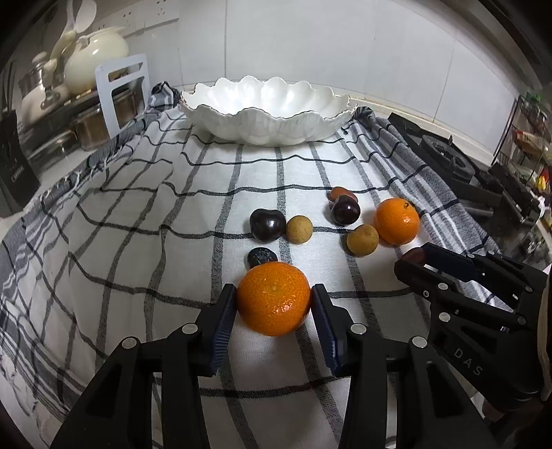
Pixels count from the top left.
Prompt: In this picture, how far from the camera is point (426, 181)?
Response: ~0.217 m.

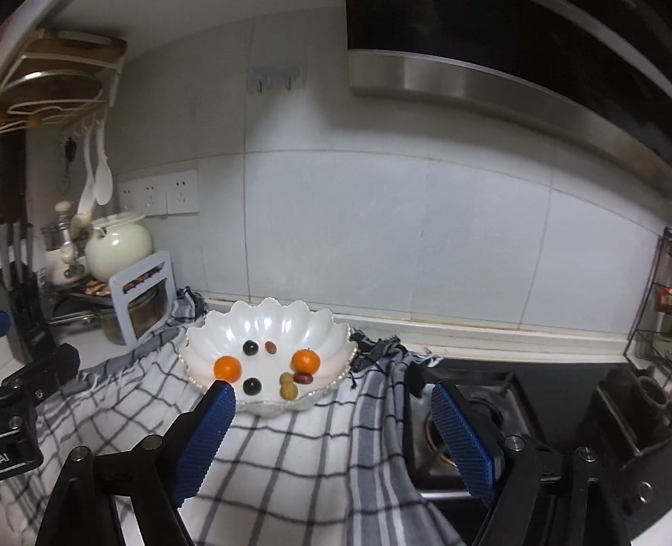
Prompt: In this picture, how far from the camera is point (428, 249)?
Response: ~0.519 m.

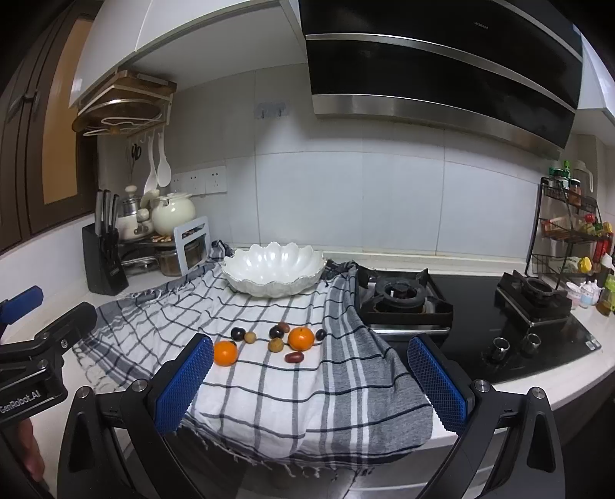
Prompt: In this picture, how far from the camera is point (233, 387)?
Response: ~0.321 m.

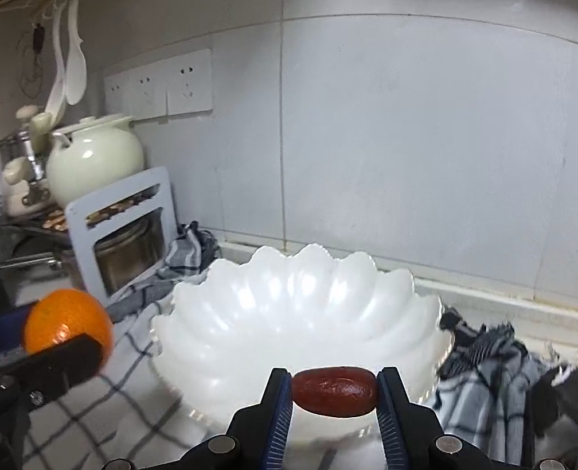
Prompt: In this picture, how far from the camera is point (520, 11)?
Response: ~0.256 m.

